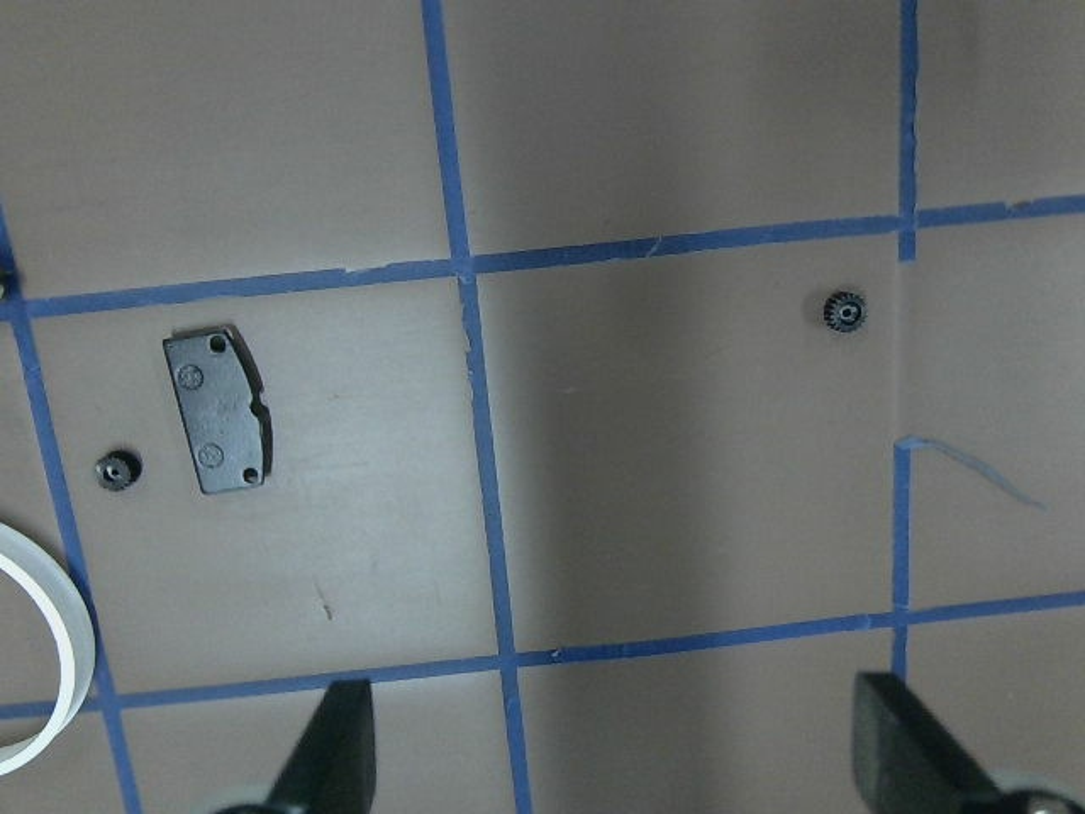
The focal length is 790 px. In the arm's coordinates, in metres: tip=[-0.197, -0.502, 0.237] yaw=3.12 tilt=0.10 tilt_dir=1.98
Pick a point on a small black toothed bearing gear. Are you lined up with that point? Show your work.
Small black toothed bearing gear: pixel (845, 309)
Spot straight below the gripper: (549, 406)
Error right in the image ≈ 0.164 m
Error up in the image ≈ 0.051 m
Image right, in the arm's axes = (cos(yaw), sin(yaw)) = (cos(3.12), sin(3.12)) = (-1.000, 0.022)
Image up, in the arm's axes = (-sin(yaw), cos(yaw)) = (-0.022, -1.000)
Move = error right · image right + error up · image up = 0.164 · (-1.000, 0.022) + 0.051 · (-0.022, -1.000) = (-0.165, -0.047) m
Goal = tip + move = (-0.197, -0.502) + (-0.165, -0.047) = (-0.362, -0.549) m
Length of the move = √((-0.165)² + (-0.047)²) = 0.172 m
Lined up (within 0.02 m)? 0.172 ≥ 0.02, so no
